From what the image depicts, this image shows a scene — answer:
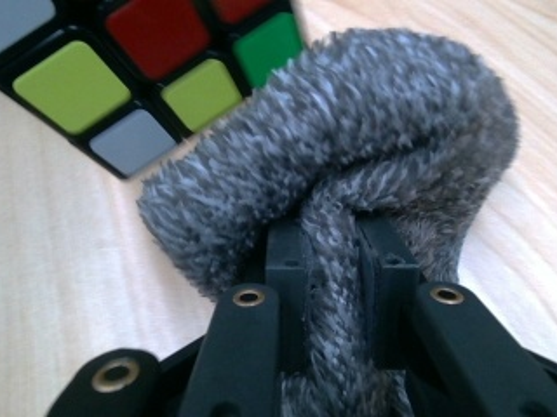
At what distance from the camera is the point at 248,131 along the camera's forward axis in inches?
3.32

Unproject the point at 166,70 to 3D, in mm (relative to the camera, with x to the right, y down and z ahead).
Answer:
(-37, -46, 126)

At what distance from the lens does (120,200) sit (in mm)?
178

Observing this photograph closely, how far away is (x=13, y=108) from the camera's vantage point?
214mm

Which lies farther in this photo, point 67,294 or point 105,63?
point 67,294

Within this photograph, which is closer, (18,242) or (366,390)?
(366,390)

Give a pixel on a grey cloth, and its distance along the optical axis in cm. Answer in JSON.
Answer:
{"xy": [361, 148], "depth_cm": 8.3}

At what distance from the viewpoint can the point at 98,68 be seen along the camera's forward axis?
116 millimetres

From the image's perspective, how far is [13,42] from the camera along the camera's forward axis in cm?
10.0

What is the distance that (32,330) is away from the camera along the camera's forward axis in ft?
0.497

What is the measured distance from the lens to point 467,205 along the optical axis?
0.100 m

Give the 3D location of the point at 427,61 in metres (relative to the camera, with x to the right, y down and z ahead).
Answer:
(0.033, -0.033, 0.083)

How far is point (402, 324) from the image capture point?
72 millimetres

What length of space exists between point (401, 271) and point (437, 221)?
0.035 meters

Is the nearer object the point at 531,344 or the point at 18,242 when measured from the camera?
the point at 531,344

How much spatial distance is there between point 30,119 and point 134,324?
0.136 meters

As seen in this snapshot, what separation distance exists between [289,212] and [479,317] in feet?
0.152
